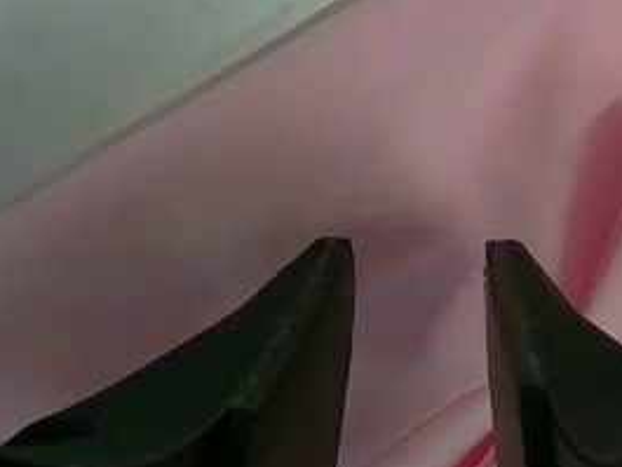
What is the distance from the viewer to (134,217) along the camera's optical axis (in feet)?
0.468

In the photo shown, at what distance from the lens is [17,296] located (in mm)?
146

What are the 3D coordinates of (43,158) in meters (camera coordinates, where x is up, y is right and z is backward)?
(0.011, -0.038, -0.137)

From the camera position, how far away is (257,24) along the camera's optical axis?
134mm

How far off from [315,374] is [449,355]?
56 mm

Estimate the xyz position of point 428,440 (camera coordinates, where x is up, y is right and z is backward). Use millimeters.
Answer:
(-38, 22, -173)

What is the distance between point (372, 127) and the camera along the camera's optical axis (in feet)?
0.461

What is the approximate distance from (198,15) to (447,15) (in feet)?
0.118

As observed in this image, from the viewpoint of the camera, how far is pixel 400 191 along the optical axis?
14.8 cm

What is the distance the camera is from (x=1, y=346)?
150mm

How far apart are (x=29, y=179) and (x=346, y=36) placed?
50 millimetres

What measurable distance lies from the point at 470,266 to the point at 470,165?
0.064 feet

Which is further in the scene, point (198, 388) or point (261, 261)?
point (261, 261)

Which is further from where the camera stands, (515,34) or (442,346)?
(442,346)

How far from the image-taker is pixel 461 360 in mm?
166

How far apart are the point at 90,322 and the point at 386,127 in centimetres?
5.5

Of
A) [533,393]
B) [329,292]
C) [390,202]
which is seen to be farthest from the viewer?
[390,202]

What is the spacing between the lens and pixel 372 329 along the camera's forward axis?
0.160 m

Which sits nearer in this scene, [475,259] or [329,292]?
[329,292]

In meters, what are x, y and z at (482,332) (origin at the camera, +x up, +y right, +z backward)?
(-0.018, 0.031, -0.164)

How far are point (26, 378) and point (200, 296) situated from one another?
1.17 inches

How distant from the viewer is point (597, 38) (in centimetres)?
13.9

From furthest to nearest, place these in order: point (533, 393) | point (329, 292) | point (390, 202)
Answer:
point (390, 202) > point (329, 292) > point (533, 393)
